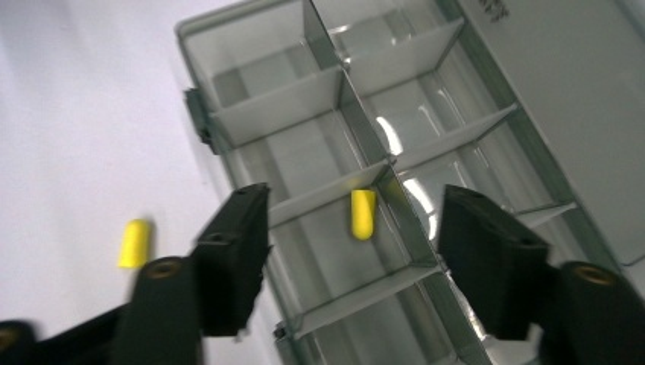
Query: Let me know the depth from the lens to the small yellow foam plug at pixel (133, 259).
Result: The depth is 16.0 cm.
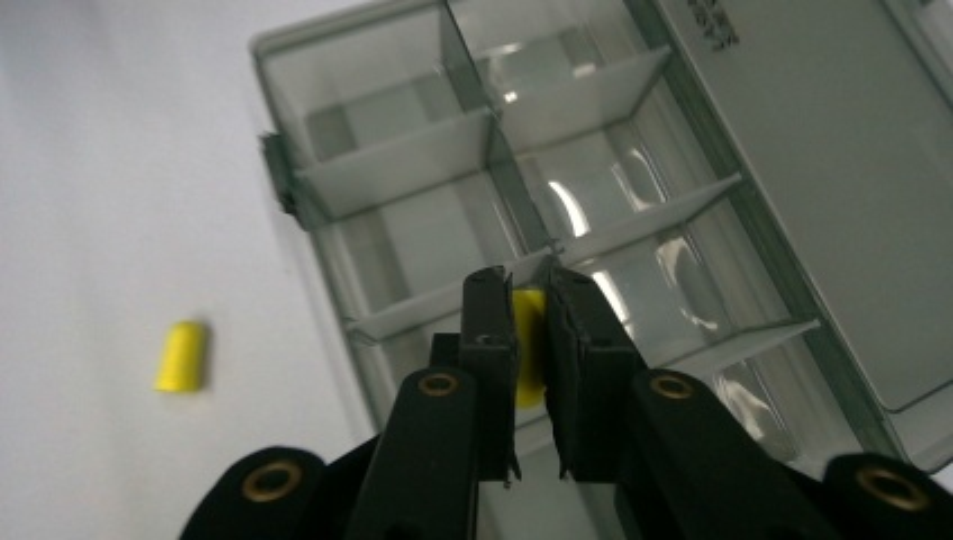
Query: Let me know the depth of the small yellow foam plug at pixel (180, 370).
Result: The depth is 16.3 cm.
